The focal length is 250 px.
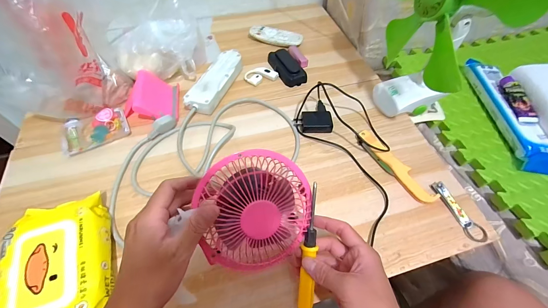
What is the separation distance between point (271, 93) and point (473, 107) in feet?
1.420

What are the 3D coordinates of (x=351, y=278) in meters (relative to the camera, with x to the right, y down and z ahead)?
(0.073, 0.118, 0.239)

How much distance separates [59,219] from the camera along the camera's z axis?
1.010 ft

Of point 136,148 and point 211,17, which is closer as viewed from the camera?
point 136,148

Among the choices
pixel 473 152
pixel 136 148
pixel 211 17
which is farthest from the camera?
pixel 211 17

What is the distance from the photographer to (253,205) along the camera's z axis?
0.244 m

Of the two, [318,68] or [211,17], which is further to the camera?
[211,17]

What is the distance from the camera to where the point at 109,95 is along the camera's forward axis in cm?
46.4

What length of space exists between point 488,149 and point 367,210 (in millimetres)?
298

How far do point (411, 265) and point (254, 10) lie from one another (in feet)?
2.340

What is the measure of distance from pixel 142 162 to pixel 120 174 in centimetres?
3.6

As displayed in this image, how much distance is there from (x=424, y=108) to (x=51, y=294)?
616 millimetres

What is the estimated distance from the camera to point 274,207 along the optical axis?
250mm

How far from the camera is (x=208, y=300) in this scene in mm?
309

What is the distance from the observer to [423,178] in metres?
0.418

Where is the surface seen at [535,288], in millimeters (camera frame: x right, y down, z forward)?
(388, 200, 375)

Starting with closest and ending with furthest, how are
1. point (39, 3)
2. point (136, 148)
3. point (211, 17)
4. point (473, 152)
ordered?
1. point (39, 3)
2. point (136, 148)
3. point (473, 152)
4. point (211, 17)

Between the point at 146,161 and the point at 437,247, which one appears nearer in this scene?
the point at 437,247

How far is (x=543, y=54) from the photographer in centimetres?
68.4

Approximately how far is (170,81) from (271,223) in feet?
1.351

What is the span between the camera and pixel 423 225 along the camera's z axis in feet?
1.211

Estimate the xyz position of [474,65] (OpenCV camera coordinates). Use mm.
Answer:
(465, -206, 588)

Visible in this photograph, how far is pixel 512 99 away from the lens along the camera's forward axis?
0.506 metres
